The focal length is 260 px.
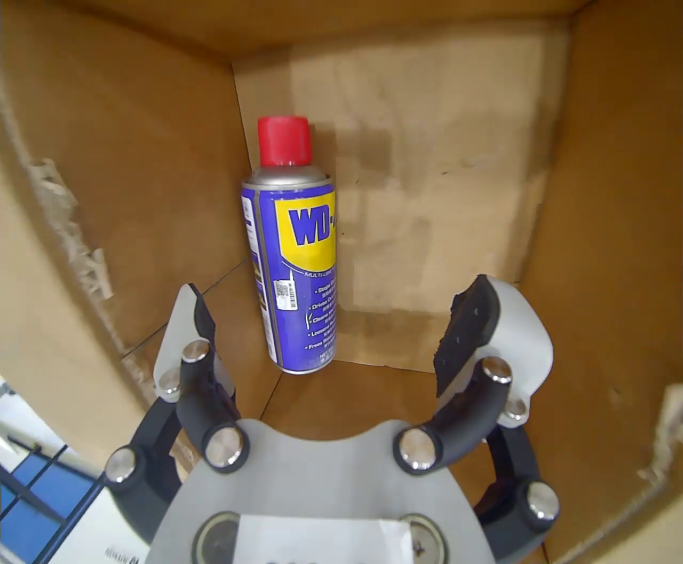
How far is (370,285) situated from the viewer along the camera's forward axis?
0.787 feet

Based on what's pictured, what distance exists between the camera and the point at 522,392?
7.5 cm

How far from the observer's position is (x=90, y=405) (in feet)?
0.430

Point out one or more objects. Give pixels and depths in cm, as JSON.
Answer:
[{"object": "corner-hugging spray can", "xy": [291, 250], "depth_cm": 16.9}, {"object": "box", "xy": [108, 187], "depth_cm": 10.3}]

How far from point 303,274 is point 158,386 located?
113 mm

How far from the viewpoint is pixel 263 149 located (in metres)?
0.155

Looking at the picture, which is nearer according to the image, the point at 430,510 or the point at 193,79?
the point at 430,510

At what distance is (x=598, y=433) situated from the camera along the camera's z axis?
4.60 inches

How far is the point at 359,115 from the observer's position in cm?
17.6

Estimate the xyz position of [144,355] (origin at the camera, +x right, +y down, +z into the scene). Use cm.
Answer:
(-9.8, 4.1, 12.4)

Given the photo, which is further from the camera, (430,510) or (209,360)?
(209,360)

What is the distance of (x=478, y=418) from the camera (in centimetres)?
6.4

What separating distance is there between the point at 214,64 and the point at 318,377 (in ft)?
0.938

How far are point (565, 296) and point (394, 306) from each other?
0.426 ft

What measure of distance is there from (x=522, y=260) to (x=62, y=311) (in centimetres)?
28.3

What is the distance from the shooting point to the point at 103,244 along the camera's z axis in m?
0.103

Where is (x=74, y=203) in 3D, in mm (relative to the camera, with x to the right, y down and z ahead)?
(-103, -27, 91)

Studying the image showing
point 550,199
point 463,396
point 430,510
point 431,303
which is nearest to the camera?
point 430,510
